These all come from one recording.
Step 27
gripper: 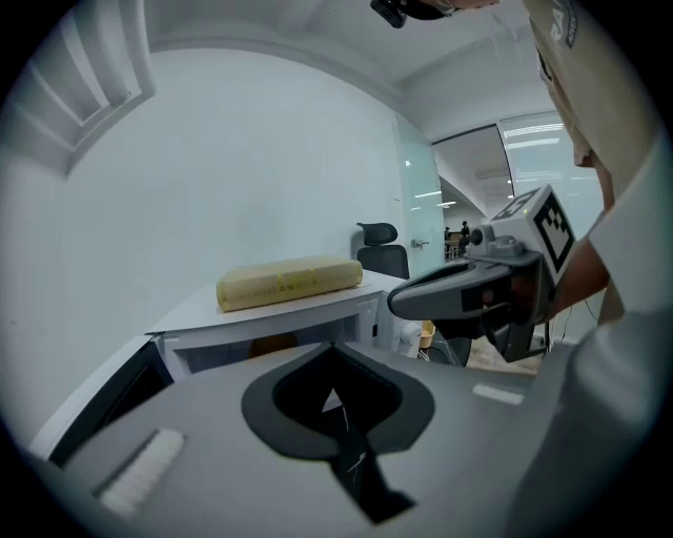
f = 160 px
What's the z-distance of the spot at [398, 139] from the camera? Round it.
Roughly 50 in from the viewpoint.
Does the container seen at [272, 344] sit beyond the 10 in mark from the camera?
Yes
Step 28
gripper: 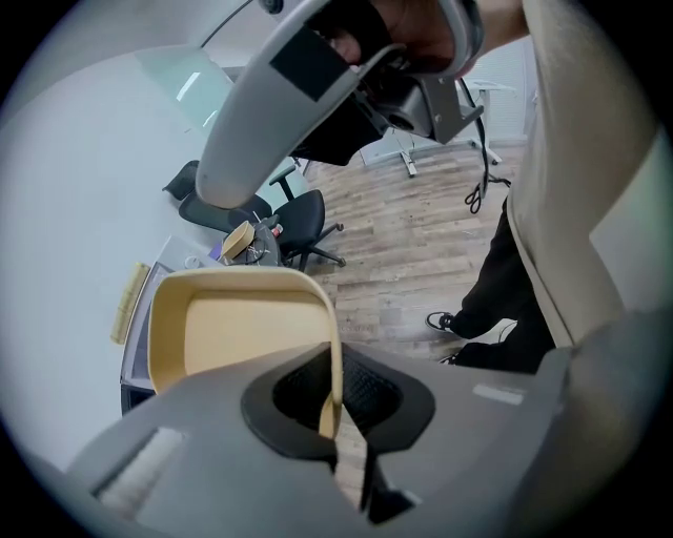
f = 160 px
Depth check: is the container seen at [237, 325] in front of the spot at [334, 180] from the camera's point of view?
Yes
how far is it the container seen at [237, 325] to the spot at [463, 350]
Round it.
Roughly 36 in in a straight line.
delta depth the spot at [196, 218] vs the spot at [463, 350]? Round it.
The gap is 5 in.
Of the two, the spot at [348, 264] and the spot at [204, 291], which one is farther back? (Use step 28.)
the spot at [348, 264]
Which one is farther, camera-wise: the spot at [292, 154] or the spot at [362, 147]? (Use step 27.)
the spot at [362, 147]
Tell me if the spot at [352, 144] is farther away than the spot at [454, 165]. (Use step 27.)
No
